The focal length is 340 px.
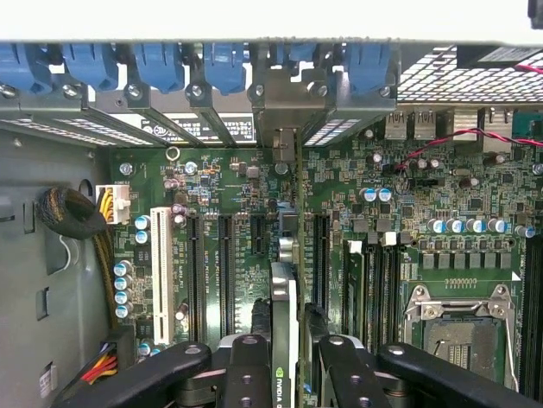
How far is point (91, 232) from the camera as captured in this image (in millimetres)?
171

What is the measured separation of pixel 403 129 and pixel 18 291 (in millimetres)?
217

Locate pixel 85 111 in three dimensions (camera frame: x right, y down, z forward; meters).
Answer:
(-0.063, -0.031, 0.114)

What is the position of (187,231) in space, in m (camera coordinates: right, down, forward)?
(-0.054, 0.018, 0.220)

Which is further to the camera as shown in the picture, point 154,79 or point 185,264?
point 185,264

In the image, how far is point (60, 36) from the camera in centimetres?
7.0

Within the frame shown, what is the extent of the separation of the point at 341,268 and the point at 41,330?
17.1cm

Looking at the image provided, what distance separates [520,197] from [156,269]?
244mm

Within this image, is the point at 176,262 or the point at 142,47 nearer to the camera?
the point at 142,47

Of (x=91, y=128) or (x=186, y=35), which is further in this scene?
(x=91, y=128)

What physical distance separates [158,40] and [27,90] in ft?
0.196

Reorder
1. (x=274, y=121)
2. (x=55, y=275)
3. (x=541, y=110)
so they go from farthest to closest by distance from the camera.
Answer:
(x=541, y=110), (x=55, y=275), (x=274, y=121)

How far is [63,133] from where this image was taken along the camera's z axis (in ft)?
0.502

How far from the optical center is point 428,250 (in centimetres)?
22.6

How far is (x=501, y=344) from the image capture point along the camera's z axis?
229 mm

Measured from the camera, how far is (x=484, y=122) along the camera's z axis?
0.632 ft

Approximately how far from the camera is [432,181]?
0.215 m

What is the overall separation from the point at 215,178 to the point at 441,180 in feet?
0.484

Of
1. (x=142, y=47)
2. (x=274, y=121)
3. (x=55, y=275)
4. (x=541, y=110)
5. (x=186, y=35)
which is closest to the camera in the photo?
(x=186, y=35)

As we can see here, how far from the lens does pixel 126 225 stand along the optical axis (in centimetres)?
22.0

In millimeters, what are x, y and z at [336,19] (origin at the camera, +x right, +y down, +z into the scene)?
(13, -38, 70)

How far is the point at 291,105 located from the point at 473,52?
5.1cm

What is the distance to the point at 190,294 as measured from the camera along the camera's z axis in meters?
0.223
